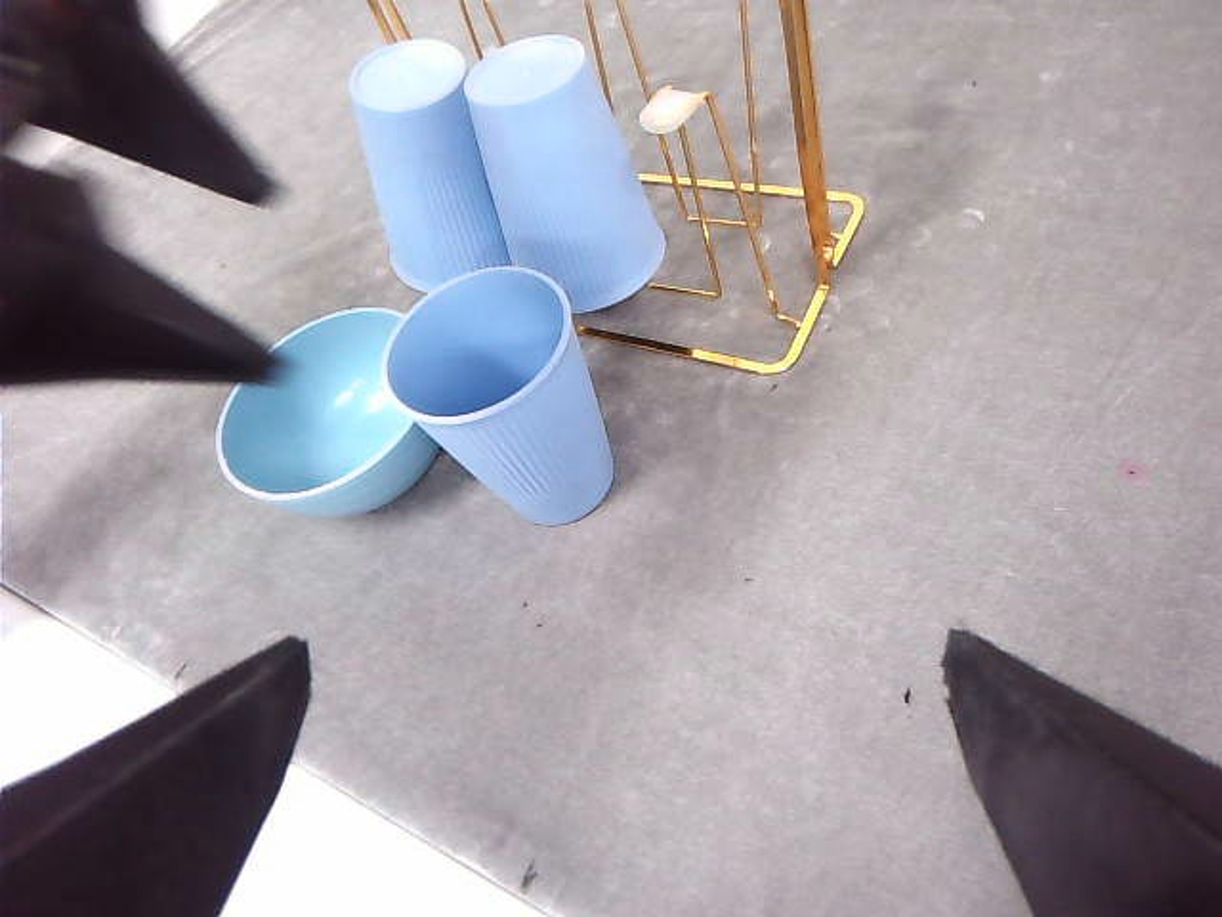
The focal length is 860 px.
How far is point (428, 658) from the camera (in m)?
0.398
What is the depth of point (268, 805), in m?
0.113
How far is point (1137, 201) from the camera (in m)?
0.424
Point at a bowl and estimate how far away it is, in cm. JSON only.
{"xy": [316, 440], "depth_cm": 47.6}
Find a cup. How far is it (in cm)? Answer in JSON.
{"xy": [485, 363], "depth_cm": 39.0}
